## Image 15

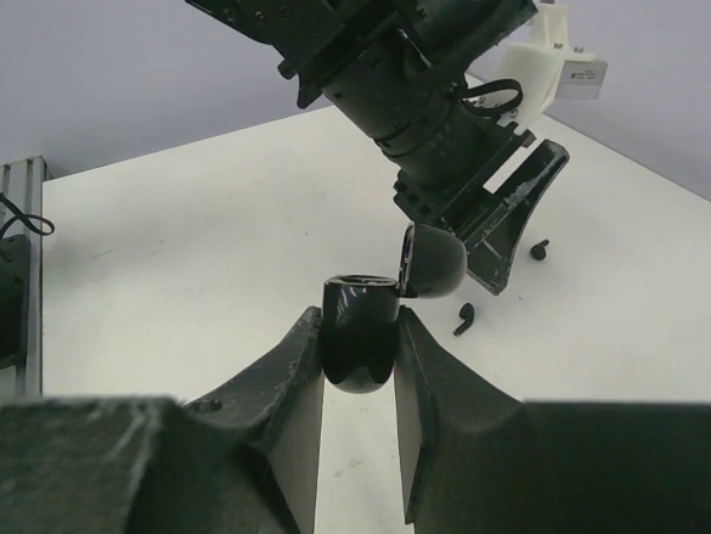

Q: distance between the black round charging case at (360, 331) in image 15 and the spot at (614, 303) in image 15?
389 mm
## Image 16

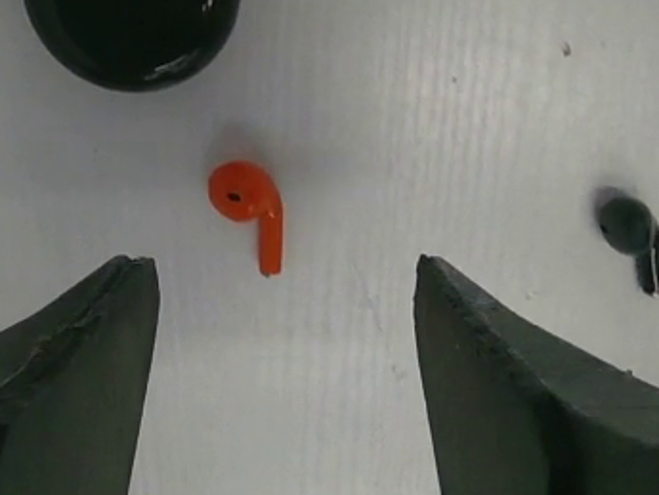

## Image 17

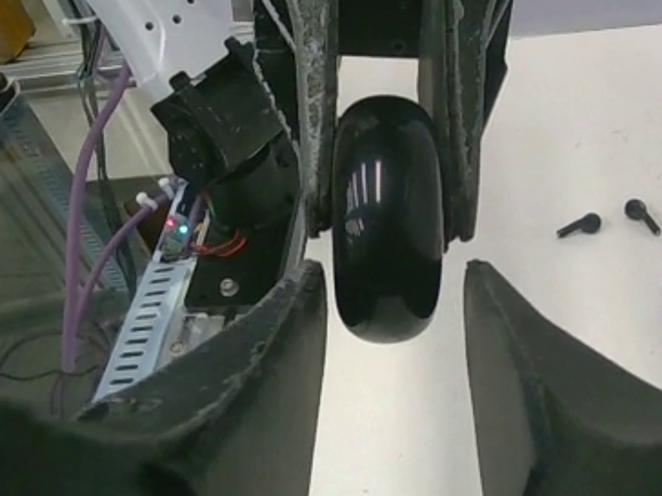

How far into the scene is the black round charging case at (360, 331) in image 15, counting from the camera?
121 mm
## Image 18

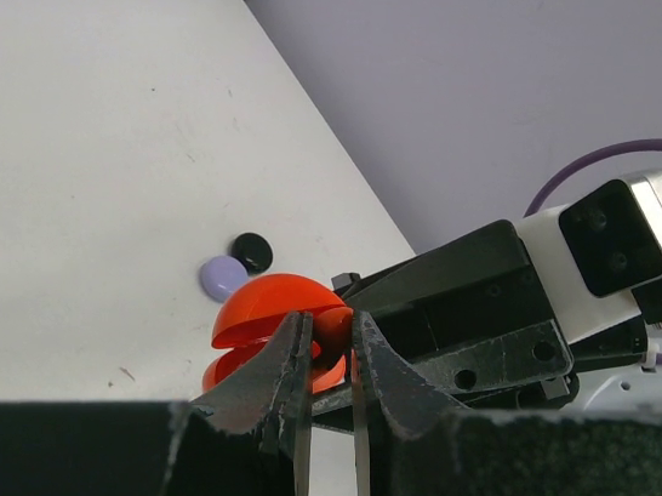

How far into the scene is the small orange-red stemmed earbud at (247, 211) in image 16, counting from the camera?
186 mm
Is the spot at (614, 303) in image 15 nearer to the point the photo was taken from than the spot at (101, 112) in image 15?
yes
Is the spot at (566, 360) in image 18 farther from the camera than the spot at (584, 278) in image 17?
no
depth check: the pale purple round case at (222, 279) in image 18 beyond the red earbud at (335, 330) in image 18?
yes
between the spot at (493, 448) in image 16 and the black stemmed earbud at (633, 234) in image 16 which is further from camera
the black stemmed earbud at (633, 234) in image 16
